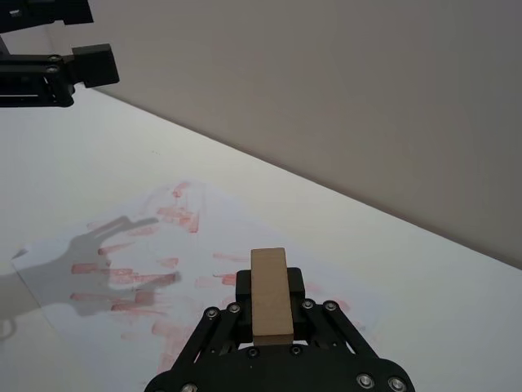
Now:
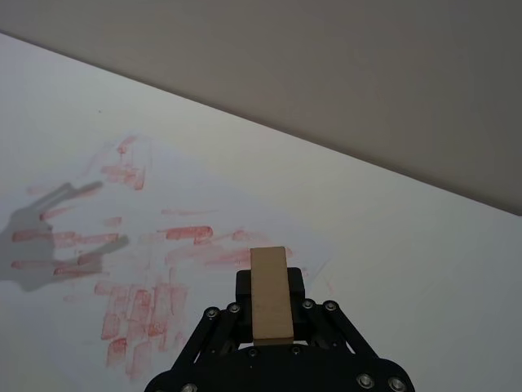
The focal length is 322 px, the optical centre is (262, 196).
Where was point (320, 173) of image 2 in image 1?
[368, 232]
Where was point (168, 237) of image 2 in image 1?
[223, 282]
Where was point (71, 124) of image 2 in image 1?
[129, 165]
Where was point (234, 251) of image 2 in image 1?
hidden
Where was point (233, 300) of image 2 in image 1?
hidden
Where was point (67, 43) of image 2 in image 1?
[129, 94]
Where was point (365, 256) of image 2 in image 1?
[422, 320]
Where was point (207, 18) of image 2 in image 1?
[267, 81]
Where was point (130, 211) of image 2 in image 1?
[186, 253]
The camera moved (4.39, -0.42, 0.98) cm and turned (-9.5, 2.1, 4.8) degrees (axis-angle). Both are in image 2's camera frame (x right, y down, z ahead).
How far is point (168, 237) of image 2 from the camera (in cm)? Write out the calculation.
Same point in image 1: (223, 282)
Lens distortion: small
Without the rotation = (223, 282) rotated by (9.5, -2.1, -4.8) degrees = (217, 230)
Parallax in x = 217 - 168 = 49 px
Pixels from centre = 217 - 262 = -45 px
Depth = (focal length * move right - pixels from centre * move ahead) / parallax = (322 * 4.39 - (-45) * 0.98) / 49 = (1413.58 - (-44.1)) / 49 = 1457.68 / 49 = 29.7 cm
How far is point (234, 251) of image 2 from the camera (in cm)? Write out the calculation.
Same point in image 1: hidden, so can't triangulate
Depth by eye ~ 28.4 cm
